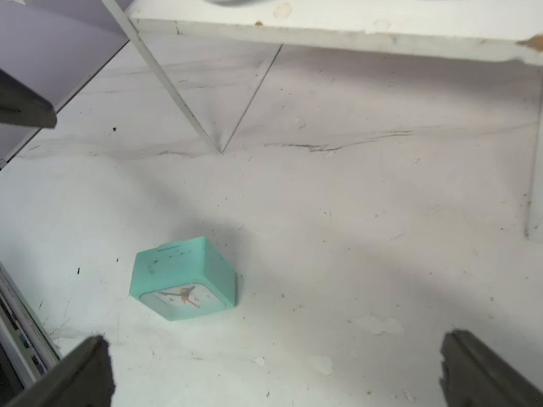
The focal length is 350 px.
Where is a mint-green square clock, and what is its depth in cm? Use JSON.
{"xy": [182, 283], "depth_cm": 24.1}
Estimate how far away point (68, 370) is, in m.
0.082
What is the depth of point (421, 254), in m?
0.263
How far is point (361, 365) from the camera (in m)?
0.237
